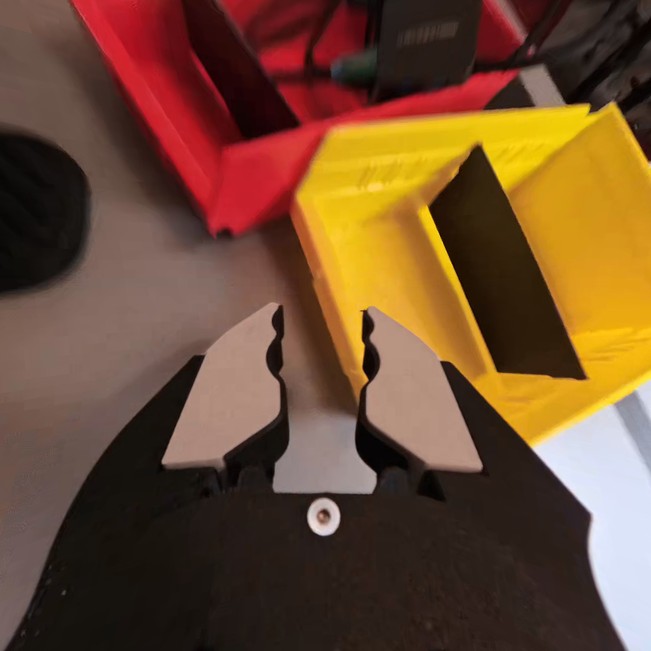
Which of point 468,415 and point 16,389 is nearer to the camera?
point 468,415

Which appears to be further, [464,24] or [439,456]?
[464,24]

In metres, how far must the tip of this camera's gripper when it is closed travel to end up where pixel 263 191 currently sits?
0.11

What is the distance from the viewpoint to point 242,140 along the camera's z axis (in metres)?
0.26

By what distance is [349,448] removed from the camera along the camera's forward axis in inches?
8.91

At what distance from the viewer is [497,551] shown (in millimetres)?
46

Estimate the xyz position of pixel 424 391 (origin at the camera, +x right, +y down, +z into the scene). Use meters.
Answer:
(0.030, 0.020, 0.081)

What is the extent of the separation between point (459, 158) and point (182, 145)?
216 millimetres

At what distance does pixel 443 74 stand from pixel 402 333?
0.596 ft

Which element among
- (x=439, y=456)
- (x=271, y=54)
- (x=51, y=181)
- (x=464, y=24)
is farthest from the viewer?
(x=271, y=54)

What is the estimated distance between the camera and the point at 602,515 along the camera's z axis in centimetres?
27.2

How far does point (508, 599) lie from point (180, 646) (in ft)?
0.15

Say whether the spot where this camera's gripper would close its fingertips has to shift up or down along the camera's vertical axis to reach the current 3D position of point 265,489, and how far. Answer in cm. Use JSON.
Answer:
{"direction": "down", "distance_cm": 4.2}

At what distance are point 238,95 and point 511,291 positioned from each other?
28.0cm

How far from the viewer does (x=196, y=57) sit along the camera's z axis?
0.26m

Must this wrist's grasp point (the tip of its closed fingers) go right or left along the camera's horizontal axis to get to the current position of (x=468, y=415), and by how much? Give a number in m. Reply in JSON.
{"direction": "right", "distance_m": 0.040}

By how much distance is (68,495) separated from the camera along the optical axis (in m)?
0.18

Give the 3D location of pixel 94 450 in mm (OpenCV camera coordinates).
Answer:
(-155, 84, 184)

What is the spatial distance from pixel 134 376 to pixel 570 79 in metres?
2.74

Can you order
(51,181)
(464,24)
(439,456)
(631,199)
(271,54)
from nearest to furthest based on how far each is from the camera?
(439,456), (464,24), (51,181), (631,199), (271,54)

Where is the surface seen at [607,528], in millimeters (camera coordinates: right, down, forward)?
(280, 201, 271)

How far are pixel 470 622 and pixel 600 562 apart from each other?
378 millimetres

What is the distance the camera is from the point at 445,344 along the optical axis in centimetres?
26.8

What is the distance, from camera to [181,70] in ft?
0.85

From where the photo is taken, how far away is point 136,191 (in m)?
0.23

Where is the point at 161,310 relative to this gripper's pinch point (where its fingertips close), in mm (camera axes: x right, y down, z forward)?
(-127, -4, 68)

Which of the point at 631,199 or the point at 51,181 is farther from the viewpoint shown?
the point at 631,199
